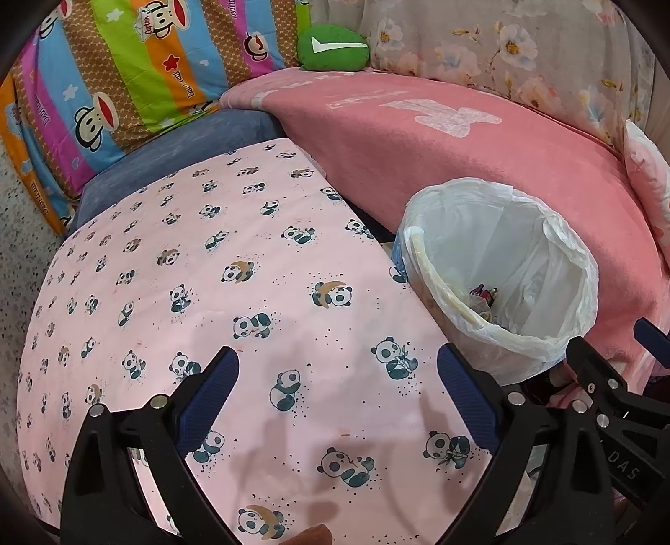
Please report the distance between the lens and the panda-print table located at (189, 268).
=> Close to 10.3 inches.
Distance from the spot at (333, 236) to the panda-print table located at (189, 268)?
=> They're about 6.7 inches apart.
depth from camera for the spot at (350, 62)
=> Approximately 36.8 inches.
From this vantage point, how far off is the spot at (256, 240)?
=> The depth is 11.1 inches.
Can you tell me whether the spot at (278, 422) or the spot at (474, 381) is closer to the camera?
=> The spot at (474, 381).
